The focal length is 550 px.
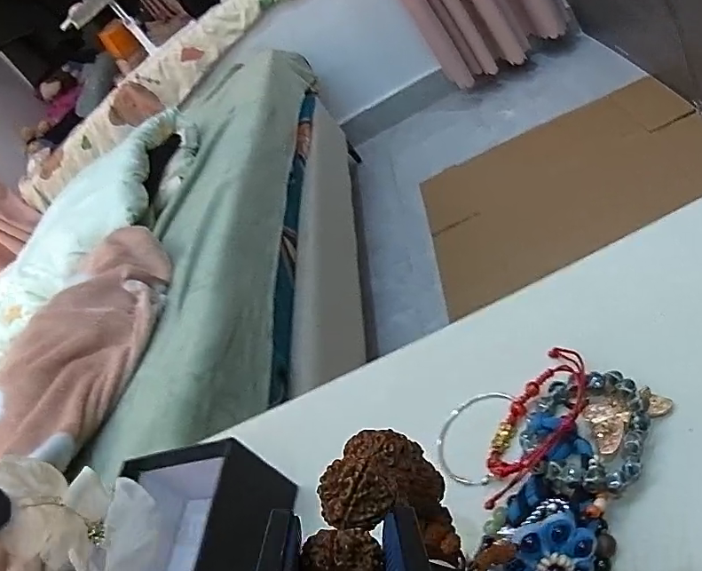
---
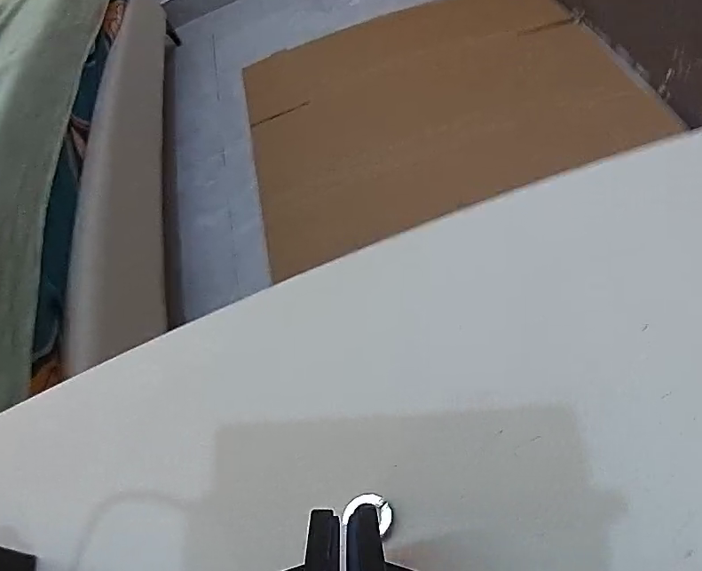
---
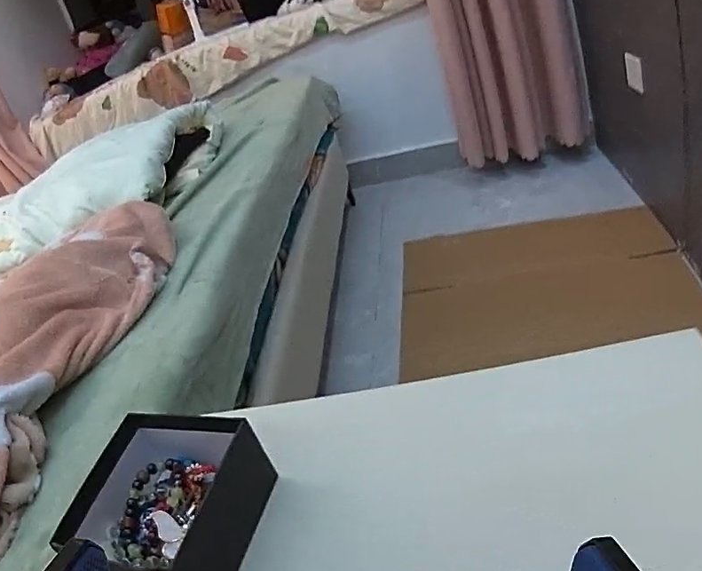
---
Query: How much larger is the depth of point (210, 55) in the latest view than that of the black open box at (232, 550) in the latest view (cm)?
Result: 136.7
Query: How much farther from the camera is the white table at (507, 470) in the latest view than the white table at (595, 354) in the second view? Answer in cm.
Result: 16.5
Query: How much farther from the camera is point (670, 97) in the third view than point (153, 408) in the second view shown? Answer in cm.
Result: 81.8
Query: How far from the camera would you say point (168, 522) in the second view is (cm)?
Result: 15.7
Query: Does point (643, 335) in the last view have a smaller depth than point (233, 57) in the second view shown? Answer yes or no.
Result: Yes
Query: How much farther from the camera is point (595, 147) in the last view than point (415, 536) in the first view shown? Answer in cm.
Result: 161.2
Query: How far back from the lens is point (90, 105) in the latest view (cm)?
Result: 177.1
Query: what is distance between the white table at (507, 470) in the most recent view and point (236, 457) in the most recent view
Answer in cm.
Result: 16.5
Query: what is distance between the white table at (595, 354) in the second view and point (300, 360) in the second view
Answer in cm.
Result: 9.1
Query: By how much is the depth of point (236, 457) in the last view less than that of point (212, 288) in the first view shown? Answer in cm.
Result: 30.7
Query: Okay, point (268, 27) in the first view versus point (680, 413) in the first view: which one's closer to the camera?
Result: point (680, 413) in the first view
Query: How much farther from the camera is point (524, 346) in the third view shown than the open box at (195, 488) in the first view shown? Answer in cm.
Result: 70.5
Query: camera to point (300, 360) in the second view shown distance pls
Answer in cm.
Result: 17.4
